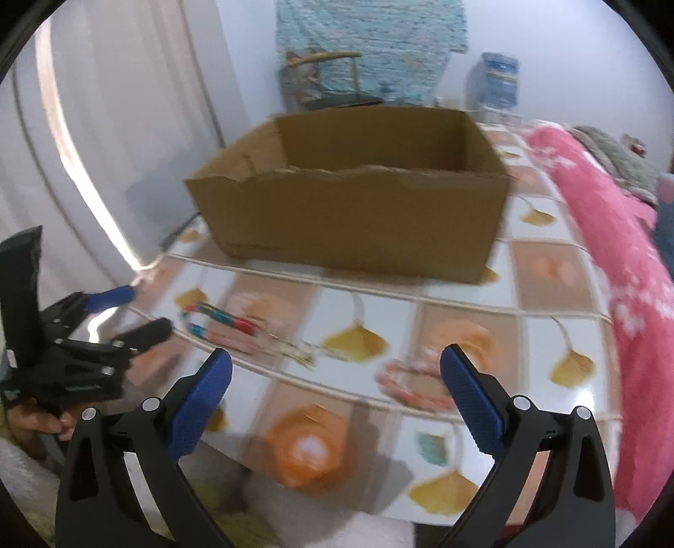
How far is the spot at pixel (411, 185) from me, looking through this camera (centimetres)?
approx. 17 cm
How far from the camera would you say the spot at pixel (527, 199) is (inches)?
approx. 11 in
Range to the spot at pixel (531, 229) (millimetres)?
approx. 238 mm
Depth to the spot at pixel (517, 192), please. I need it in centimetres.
approx. 29 cm
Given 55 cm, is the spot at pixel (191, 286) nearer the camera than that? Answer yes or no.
yes
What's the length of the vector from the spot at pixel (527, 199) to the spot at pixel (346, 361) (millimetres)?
approx. 322 mm
